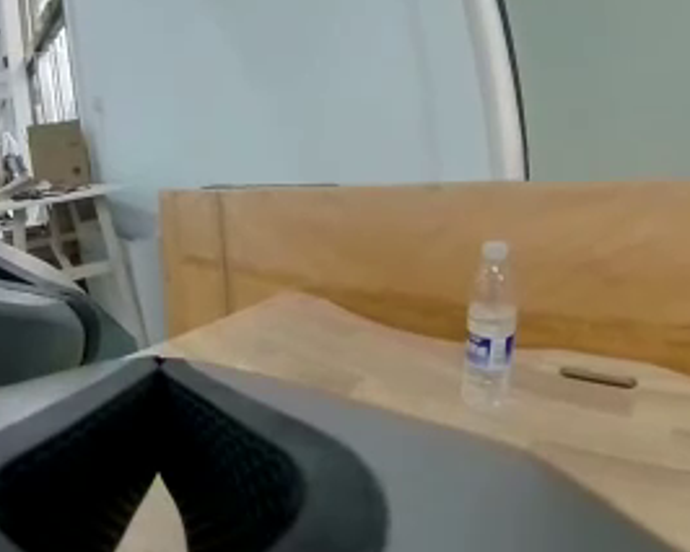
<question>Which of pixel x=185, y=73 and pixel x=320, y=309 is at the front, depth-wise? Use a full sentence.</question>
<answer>Between pixel x=320, y=309 and pixel x=185, y=73, the nearer to the camera turns out to be pixel x=320, y=309.</answer>
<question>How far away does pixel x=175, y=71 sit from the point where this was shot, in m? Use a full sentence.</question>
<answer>The distance from the camera to pixel x=175, y=71 is 1.27m.</answer>
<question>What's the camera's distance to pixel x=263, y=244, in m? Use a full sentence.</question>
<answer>From the viewpoint of this photo, pixel x=263, y=244 is 1.12m away.</answer>
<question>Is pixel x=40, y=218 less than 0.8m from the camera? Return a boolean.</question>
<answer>false</answer>
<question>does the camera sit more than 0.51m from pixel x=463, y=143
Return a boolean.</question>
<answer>true</answer>
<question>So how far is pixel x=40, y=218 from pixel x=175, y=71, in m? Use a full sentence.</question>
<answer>As the crow flies, pixel x=40, y=218 to pixel x=175, y=71 is 1.53m.</answer>
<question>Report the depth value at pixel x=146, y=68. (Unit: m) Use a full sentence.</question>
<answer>The distance from the camera to pixel x=146, y=68 is 1.38m.</answer>
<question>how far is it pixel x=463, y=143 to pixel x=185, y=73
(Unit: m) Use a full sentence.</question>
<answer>Going straight from pixel x=463, y=143 to pixel x=185, y=73 covers 1.04m.</answer>
